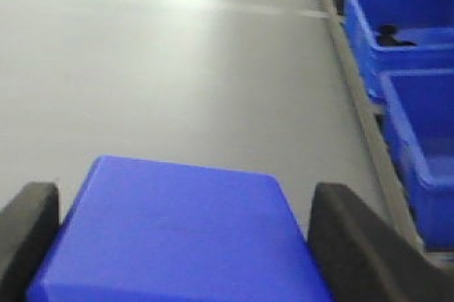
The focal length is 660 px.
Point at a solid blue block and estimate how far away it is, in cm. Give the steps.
Location: (179, 294)
Edges: (32, 282), (322, 282)
Size in pixels = 322 - 32 = 290 px
Actual size ~ 4.4 cm
Distance = focal length * actual size / size in pixels = 660 * 4.4 / 290 = 10.0 cm
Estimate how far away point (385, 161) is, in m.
1.41
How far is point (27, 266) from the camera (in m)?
0.10
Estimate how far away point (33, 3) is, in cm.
239.7
